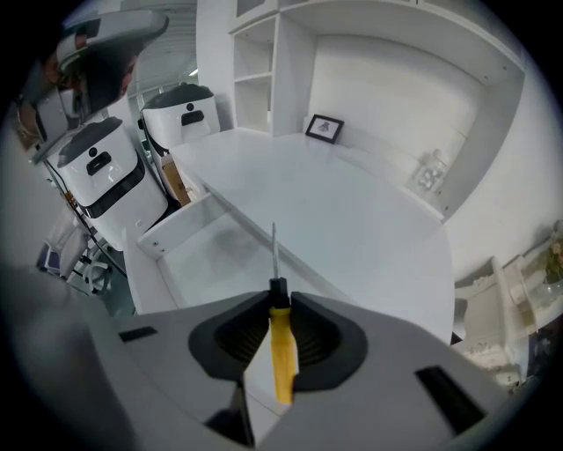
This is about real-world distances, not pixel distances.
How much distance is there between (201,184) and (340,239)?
36.1 cm

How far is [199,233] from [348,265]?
13.90 inches

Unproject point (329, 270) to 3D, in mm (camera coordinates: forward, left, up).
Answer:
(155, -57, -55)

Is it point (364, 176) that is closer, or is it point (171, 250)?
point (171, 250)

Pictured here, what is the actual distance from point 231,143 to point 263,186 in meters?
0.332

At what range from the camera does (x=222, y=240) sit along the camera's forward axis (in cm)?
31.4

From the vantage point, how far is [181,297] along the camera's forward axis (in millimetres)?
219

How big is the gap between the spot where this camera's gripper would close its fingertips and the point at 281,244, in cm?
7.4

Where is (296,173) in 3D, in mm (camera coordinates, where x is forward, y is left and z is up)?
(300, -32, 126)

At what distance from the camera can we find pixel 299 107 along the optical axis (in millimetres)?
488

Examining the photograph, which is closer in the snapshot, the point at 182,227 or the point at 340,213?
the point at 340,213

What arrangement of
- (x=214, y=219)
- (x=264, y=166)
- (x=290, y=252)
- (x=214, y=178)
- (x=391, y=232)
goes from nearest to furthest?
(x=290, y=252) → (x=391, y=232) → (x=214, y=178) → (x=264, y=166) → (x=214, y=219)

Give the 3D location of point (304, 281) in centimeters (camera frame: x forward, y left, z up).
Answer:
(26.5, -4.5, -11.6)

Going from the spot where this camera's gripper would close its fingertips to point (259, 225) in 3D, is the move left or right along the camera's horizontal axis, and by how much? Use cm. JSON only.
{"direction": "left", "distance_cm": 2.7}

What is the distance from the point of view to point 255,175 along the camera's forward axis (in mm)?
281

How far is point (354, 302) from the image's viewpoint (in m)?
0.131

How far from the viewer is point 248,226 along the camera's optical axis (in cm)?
34.7

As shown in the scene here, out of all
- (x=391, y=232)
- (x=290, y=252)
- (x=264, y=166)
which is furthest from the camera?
(x=264, y=166)

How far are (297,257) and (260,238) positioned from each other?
17.9cm

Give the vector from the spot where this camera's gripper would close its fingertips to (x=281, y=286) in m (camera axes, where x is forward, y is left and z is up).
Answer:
(-0.004, -0.006, 0.004)

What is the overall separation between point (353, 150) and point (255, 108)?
569 millimetres

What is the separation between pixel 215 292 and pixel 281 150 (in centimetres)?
43.4

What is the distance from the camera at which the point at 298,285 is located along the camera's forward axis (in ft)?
0.847

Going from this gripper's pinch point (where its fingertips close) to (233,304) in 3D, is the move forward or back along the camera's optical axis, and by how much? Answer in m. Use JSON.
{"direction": "back", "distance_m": 0.031}

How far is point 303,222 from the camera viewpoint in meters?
0.202

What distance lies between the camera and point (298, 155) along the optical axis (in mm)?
376

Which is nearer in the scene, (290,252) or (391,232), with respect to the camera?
(290,252)
